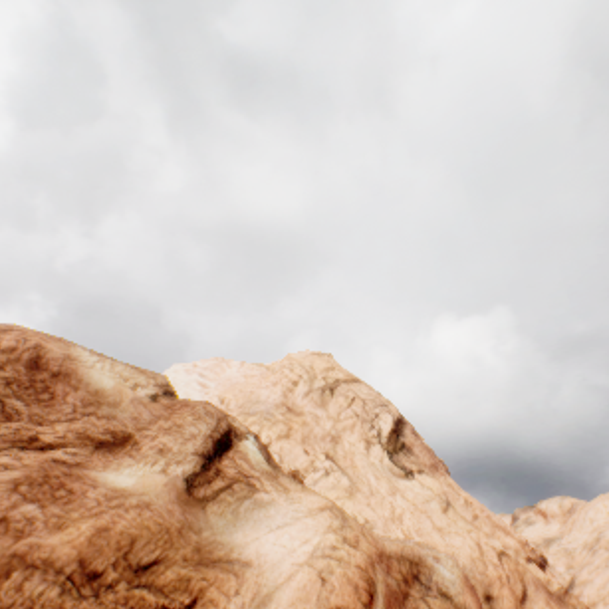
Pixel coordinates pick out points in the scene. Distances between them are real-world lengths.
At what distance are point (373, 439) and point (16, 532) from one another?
13.1 m

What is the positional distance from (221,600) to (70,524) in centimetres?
366

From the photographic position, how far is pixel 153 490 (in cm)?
1557

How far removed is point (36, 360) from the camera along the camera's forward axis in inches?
702

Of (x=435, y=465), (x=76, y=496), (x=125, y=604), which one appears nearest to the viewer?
(x=125, y=604)

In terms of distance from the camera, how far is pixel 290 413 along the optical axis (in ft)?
83.0

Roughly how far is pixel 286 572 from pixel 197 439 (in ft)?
14.2

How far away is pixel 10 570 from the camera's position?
544 inches

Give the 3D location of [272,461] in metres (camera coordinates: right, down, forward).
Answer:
(-0.74, 4.45, 17.75)

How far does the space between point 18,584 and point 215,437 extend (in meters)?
5.38

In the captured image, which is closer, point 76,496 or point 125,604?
point 125,604

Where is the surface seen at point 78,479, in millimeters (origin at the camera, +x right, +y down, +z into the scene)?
(-5065, 4150, 15535)

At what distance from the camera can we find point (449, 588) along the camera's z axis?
16.4m

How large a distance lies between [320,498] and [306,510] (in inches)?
22.2

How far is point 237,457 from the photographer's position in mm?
17051

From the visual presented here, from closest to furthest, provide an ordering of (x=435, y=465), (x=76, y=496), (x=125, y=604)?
(x=125, y=604) → (x=76, y=496) → (x=435, y=465)

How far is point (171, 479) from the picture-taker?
51.5 ft

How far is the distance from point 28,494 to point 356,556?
7.43 meters

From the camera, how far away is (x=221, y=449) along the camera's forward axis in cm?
1699

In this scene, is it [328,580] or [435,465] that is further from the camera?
[435,465]

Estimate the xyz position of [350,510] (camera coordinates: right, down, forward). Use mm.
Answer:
(1648, 6989, 20806)

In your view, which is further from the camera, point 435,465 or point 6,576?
point 435,465

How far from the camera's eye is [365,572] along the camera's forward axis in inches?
578
